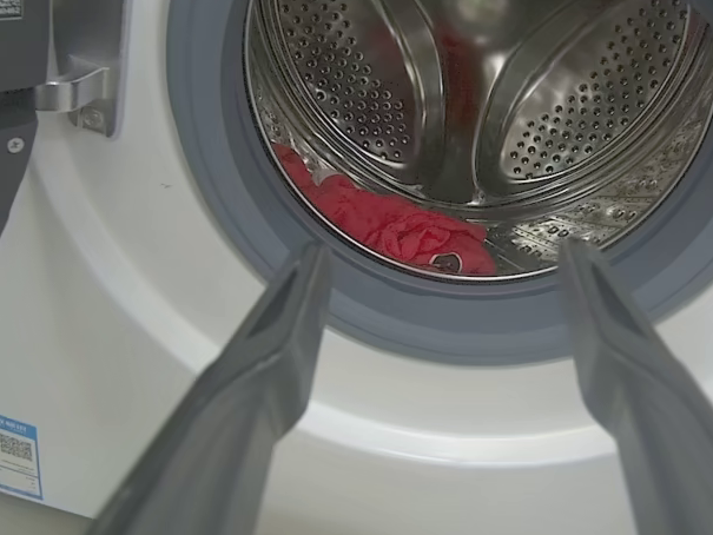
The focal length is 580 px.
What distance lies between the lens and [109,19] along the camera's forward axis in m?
0.311

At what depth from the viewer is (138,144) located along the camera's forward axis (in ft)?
1.169

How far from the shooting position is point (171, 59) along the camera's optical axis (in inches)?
12.61

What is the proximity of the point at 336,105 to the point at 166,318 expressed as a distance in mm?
388

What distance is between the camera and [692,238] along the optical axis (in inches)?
12.53

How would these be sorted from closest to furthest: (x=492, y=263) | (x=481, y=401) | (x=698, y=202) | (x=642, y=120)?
(x=698, y=202) < (x=481, y=401) < (x=492, y=263) < (x=642, y=120)

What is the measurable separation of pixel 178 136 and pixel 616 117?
0.528 meters

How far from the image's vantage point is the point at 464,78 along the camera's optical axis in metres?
0.653

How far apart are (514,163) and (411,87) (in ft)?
0.521

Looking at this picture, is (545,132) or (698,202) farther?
(545,132)

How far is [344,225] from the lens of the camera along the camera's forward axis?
49.3cm

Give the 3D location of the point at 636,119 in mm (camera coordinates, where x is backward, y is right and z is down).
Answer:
(-648, 334, -177)

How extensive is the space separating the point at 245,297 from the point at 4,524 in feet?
1.146

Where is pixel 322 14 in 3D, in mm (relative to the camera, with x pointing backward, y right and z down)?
(-655, -39, -286)

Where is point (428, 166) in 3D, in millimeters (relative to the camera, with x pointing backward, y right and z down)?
(-734, 91, -128)

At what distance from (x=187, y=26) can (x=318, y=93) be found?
412 mm

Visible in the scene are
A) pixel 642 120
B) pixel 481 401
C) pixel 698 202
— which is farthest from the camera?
pixel 642 120

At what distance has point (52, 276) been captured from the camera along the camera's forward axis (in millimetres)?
400

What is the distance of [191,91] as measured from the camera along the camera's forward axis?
0.329 metres

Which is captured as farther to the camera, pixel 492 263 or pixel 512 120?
pixel 512 120

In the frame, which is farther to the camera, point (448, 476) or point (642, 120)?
point (642, 120)

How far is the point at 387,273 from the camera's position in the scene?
1.472 ft

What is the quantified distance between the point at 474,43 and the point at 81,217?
0.442 metres
